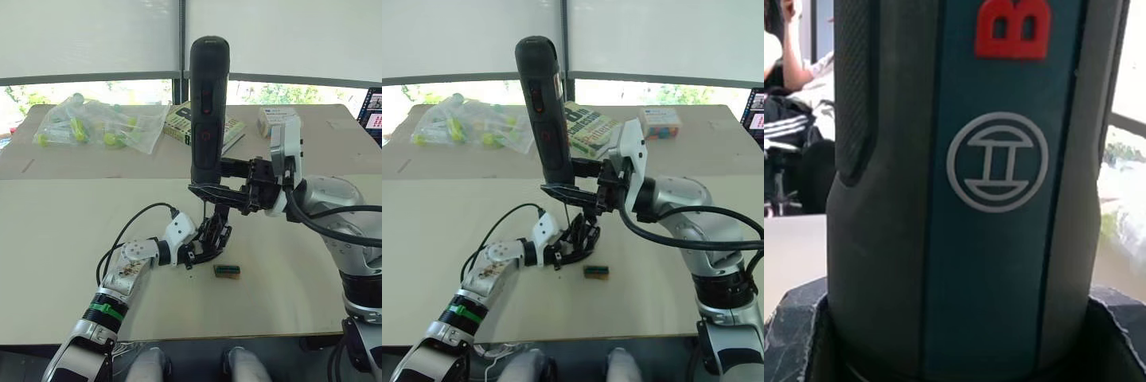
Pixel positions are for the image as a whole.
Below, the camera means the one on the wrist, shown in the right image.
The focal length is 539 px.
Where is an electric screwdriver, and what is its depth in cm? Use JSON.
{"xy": [973, 180], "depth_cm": 6.1}
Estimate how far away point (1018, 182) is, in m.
0.061
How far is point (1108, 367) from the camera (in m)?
0.072
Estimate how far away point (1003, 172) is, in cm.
6.0
